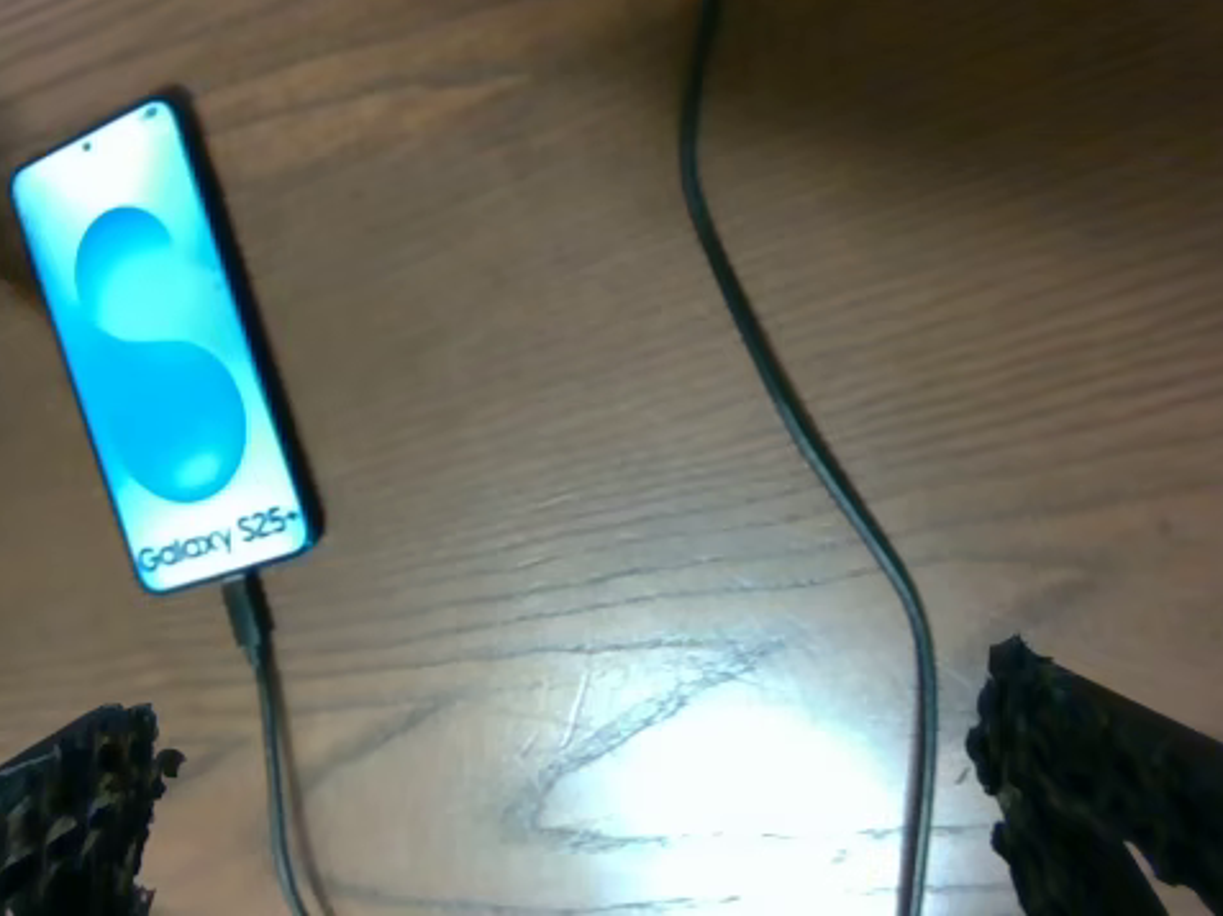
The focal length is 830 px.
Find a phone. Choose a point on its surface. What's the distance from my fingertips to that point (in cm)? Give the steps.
Where the fingertips would meet: at (528, 756), depth ≈ 9.5 cm
Phone: at (132, 247), depth ≈ 28.1 cm
Forward = object depth - fingertip depth = 28.1 - 9.5 = 18.6 cm
Right of the fingertips ≈ -13.5 cm
Down from the fingertips ≈ -10.4 cm
Total distance = sqrt(forward^2 + right^2 + down^2) = sqrt(18.6^2 + (-13.5)^2 + (-10.4)^2) = 25.2 cm
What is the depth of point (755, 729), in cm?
25.4
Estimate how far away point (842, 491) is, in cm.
24.0
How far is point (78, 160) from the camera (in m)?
0.282
